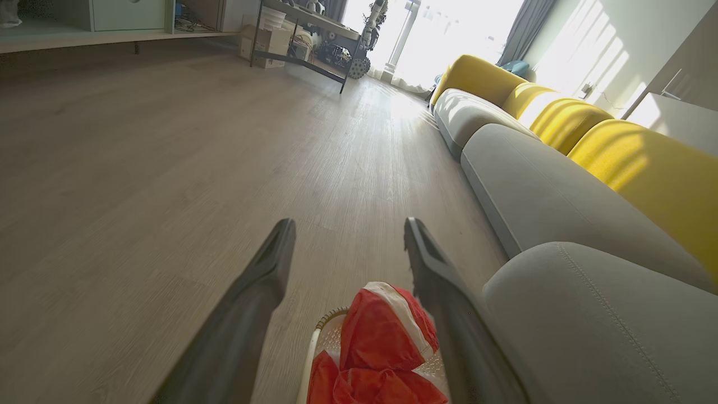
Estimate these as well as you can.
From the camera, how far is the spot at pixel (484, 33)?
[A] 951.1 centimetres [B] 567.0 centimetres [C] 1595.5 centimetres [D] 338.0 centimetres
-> D
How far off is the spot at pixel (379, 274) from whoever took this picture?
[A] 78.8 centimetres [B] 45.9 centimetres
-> A
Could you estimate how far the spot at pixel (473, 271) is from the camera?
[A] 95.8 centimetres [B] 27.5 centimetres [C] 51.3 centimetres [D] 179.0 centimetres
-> A
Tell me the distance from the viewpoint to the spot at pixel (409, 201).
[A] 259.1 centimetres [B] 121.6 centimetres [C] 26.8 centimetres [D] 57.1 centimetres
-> B
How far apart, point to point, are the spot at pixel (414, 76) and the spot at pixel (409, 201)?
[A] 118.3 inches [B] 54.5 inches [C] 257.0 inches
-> A
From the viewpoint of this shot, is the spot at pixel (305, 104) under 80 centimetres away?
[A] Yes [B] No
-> B
